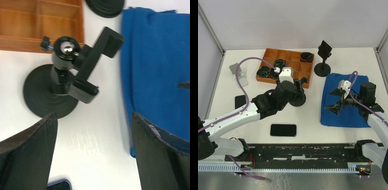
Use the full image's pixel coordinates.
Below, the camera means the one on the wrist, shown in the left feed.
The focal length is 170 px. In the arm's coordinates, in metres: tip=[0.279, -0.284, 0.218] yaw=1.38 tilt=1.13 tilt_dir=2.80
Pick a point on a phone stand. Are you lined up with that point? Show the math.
Phone stand: pixel (62, 75)
Spot straight below the gripper: (62, 127)
Error right in the image: about -0.022 m
Error up in the image: about 0.053 m
Image right, in the arm's axes = (cos(yaw), sin(yaw)) = (cos(1.38), sin(1.38)) = (0.190, 0.982)
Image up, in the arm's axes = (-sin(yaw), cos(yaw)) = (-0.982, 0.190)
Move = error right * image right + error up * image up = -0.022 * (0.190, 0.982) + 0.053 * (-0.982, 0.190) = (-0.056, -0.012) m
Goal = tip + move = (0.279, -0.284) + (-0.056, -0.012) = (0.223, -0.296) m
Length of the move = sqrt((-0.056)^2 + (-0.012)^2) = 0.057 m
Lined up (within 0.02 m)? 0.057 >= 0.02, so no
